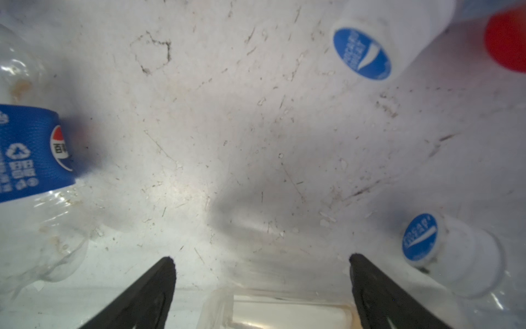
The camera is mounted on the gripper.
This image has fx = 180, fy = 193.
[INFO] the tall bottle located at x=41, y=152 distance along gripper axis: 25 mm
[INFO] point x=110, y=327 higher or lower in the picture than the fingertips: Lower
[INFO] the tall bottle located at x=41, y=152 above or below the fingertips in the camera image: Above
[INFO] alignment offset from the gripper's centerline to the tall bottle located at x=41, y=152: Left: 116 mm, then up: 48 mm
